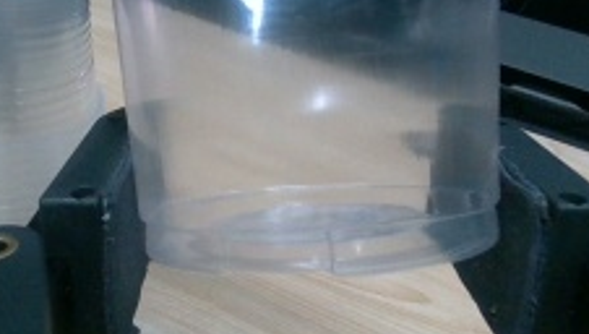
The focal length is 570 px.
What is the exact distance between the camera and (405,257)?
0.238 ft

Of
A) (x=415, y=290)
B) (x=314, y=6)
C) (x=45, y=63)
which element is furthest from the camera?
(x=415, y=290)

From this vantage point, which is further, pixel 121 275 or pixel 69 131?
pixel 69 131

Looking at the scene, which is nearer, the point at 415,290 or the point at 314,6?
the point at 314,6

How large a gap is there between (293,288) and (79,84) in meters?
0.149

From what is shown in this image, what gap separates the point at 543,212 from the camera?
0.076 m

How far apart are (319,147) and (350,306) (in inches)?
9.16

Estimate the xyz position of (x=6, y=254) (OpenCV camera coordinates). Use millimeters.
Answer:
(-33, 10, 63)

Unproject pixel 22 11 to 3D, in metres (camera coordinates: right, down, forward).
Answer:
(-0.091, -0.051, 0.177)

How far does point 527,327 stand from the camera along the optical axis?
0.265 ft

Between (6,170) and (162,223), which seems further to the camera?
(6,170)

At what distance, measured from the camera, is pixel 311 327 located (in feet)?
0.908

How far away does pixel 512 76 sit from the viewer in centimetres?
208.5

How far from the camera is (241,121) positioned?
0.237 feet

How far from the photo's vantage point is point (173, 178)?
74 mm

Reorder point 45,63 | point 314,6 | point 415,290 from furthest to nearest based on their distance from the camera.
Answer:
point 415,290 → point 45,63 → point 314,6

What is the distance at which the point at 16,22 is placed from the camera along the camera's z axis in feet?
0.583

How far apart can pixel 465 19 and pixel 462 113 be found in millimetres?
12

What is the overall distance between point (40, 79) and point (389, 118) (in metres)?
0.159

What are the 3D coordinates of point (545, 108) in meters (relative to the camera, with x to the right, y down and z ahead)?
(0.867, -0.208, 2.043)

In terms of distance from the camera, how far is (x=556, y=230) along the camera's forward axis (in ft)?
0.246

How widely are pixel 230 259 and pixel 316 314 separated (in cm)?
22.1
